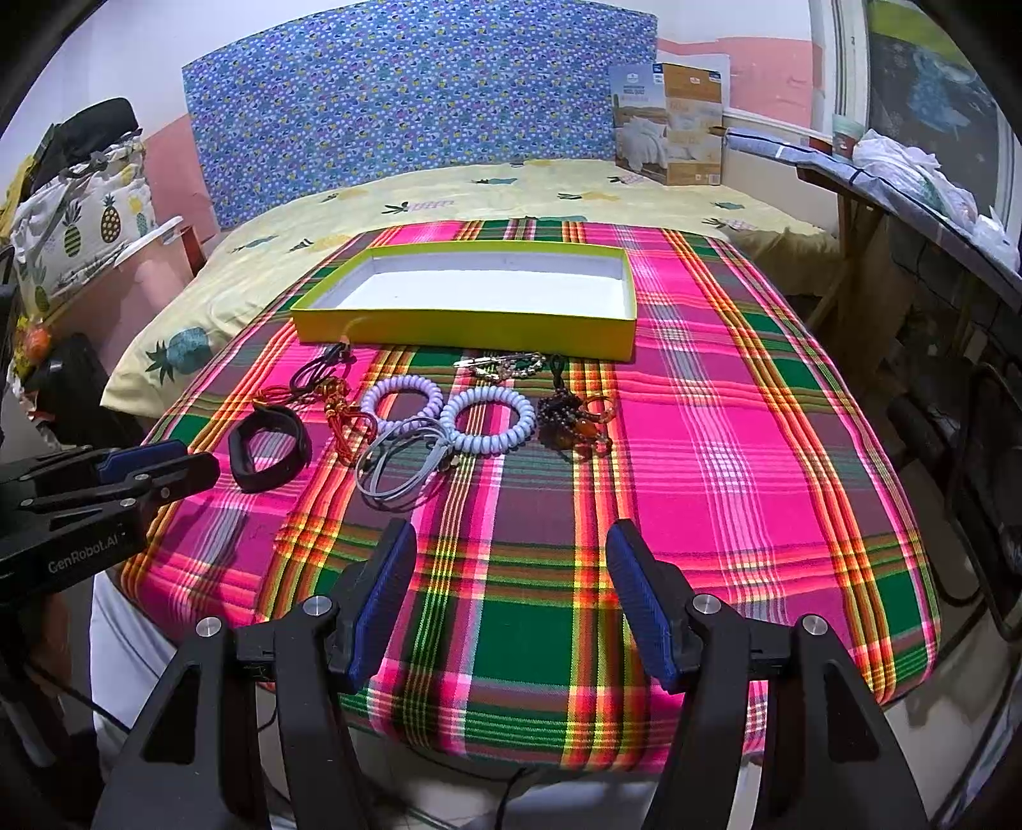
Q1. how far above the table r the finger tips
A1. The drop is 3.9 cm.

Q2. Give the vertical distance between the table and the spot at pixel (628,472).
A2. It's 0.0 cm up.

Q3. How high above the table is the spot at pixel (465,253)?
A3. It's 1.9 cm up.

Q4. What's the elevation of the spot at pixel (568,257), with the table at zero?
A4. Its height is 2.0 cm.

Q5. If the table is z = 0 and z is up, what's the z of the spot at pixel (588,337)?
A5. It's 1.9 cm up.

